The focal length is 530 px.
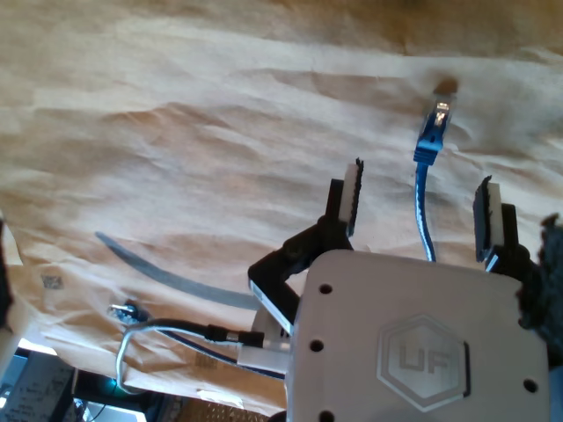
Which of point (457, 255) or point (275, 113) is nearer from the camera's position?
point (275, 113)

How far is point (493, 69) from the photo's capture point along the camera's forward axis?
0.241 m

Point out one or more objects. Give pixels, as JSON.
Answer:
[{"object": "cable", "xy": [420, 212]}]

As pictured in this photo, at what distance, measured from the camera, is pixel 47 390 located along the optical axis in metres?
2.492

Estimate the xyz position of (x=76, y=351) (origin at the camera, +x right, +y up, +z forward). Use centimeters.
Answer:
(-22.2, -15.0, 59.1)

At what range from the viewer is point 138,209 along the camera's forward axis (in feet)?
1.301

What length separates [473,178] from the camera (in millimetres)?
316

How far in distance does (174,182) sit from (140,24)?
13.2 centimetres

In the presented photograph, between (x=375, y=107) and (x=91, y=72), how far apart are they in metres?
0.152

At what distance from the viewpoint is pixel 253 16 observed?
23.4 cm

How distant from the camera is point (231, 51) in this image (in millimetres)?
256

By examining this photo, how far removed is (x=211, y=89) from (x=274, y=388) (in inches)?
14.90

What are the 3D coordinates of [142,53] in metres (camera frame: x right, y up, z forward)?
(-0.068, 0.080, 0.267)

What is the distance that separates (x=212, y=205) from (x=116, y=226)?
0.091m

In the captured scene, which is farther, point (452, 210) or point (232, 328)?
point (232, 328)

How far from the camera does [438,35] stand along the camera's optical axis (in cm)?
22.9

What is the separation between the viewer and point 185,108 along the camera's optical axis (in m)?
0.305

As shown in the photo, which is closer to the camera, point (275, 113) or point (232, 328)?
point (275, 113)
